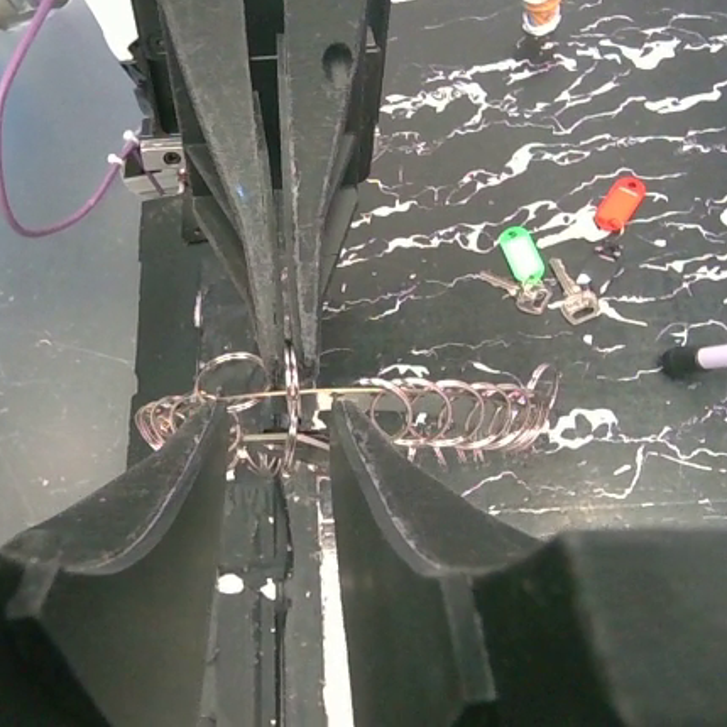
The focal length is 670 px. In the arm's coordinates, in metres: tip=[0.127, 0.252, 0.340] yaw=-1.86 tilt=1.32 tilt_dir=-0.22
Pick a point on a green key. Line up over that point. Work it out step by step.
Green key: at (523, 254)
Spot straight below the gripper: (409, 565)
Offset right in the image ≈ 0.101 m
Offset up in the image ≈ 0.215 m
Image right, in the arm's axes = (cos(yaw), sin(yaw)) = (cos(-1.86), sin(-1.86)) = (-0.285, -0.958)
Image up, in the arm's axes = (-sin(yaw), cos(yaw)) = (0.958, -0.285)
Move = offset right × image right + offset up × image up = 0.101 × (-0.285, -0.958) + 0.215 × (0.958, -0.285) = (0.177, -0.158) m
New position = tip + move = (0.127, 0.252) + (0.177, -0.158) = (0.304, 0.094) m
Distance to move = √(0.177² + (-0.158)²) = 0.237 m
Lined up to begin with (within 0.02 m)? 0.237 ≥ 0.02, so no
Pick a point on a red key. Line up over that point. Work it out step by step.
Red key: at (624, 198)
Spot straight below the gripper: (409, 565)
Offset right in the image ≈ 0.178 m
Offset up in the image ≈ 0.250 m
Image right, in the arm's axes = (cos(yaw), sin(yaw)) = (cos(-1.86), sin(-1.86)) = (-0.285, -0.958)
Image up, in the arm's axes = (-sin(yaw), cos(yaw)) = (0.958, -0.285)
Move = offset right × image right + offset up × image up = 0.178 × (-0.285, -0.958) + 0.250 × (0.958, -0.285) = (0.189, -0.242) m
New position = tip + move = (0.127, 0.252) + (0.189, -0.242) = (0.316, 0.010) m
Distance to move = √(0.189² + (-0.242)²) = 0.307 m
Lined up to begin with (within 0.02 m)? 0.307 ≥ 0.02, so no
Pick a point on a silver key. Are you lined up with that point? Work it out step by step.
Silver key: at (582, 303)
Spot straight below the gripper: (409, 565)
Offset right in the image ≈ 0.135 m
Offset up in the image ≈ 0.172 m
Image right, in the arm's axes = (cos(yaw), sin(yaw)) = (cos(-1.86), sin(-1.86)) = (-0.285, -0.958)
Image up, in the arm's axes = (-sin(yaw), cos(yaw)) = (0.958, -0.285)
Move = offset right × image right + offset up × image up = 0.135 × (-0.285, -0.958) + 0.172 × (0.958, -0.285) = (0.126, -0.178) m
New position = tip + move = (0.127, 0.252) + (0.126, -0.178) = (0.253, 0.074) m
Distance to move = √(0.126² + (-0.178)²) = 0.218 m
Lined up (within 0.02 m)? 0.218 ≥ 0.02, so no
